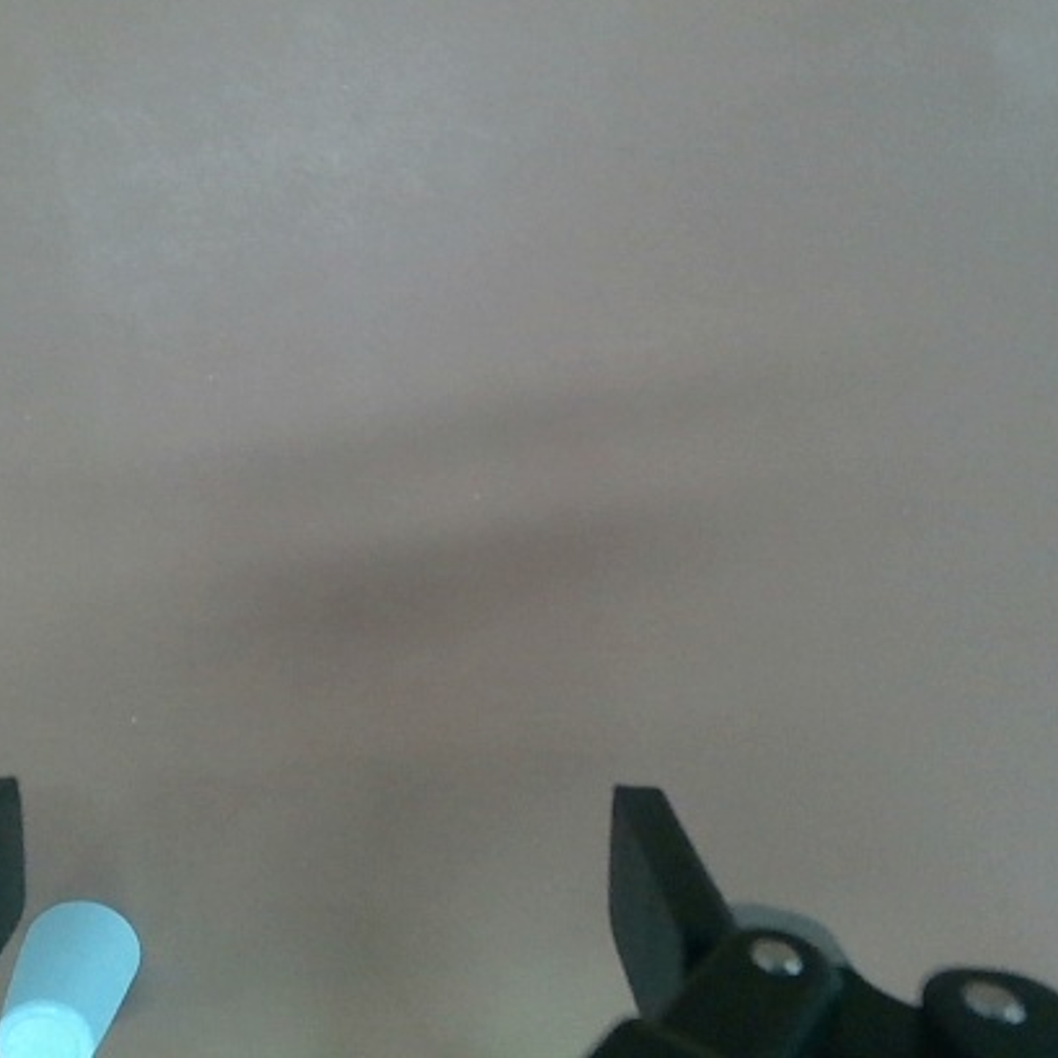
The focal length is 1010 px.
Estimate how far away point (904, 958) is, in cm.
67.2
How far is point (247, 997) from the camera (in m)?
0.662
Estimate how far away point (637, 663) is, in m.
0.629
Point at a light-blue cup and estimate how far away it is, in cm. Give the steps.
Position in the image: (78, 960)
Edges: (14, 970), (121, 1000)
Size in the image = √((121 − 14)² + (1000 − 970)²) = 111 px
Actual size ≈ 6.7 cm
Depth = focal length × actual size ÷ size in the image = 1010 × 6.7 ÷ 111 = 61.0 cm
